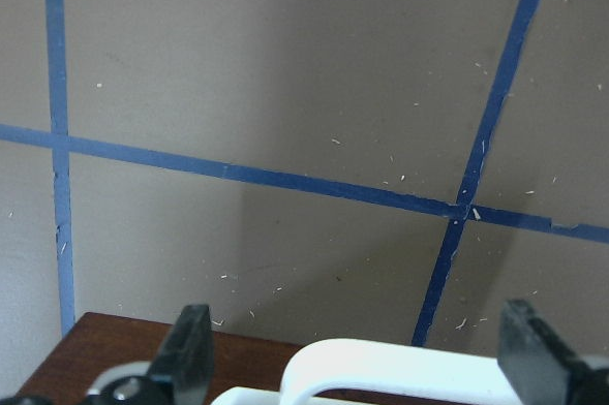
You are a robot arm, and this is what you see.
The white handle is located 5.0 cm from the end effector's fingertips.
